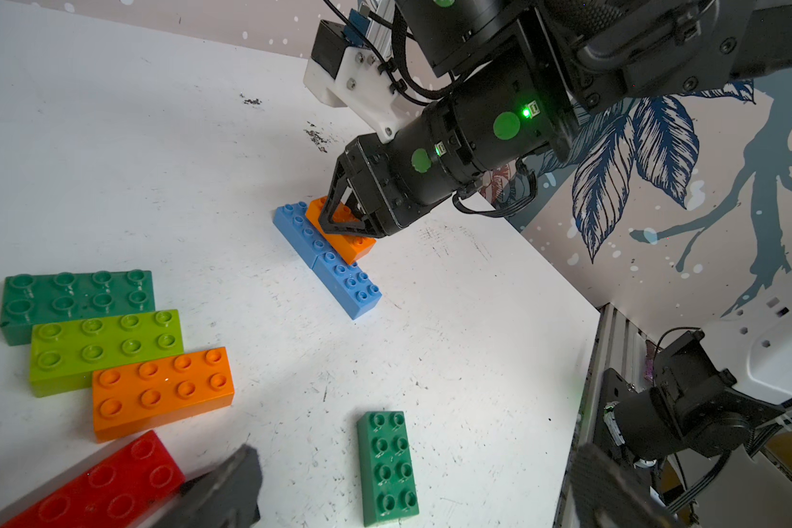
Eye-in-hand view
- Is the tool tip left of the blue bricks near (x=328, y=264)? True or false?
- False.
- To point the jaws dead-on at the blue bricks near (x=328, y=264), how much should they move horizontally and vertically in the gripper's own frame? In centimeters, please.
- It's 8.2 centimeters to the left and 4.0 centimeters down.
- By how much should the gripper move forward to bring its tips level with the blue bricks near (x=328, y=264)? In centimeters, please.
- 21.4 centimeters from the fingertips.
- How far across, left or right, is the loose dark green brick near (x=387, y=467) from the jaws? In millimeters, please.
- Around 18 millimeters to the left.
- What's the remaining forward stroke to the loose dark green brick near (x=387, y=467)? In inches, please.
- I'd say 3.0 inches.
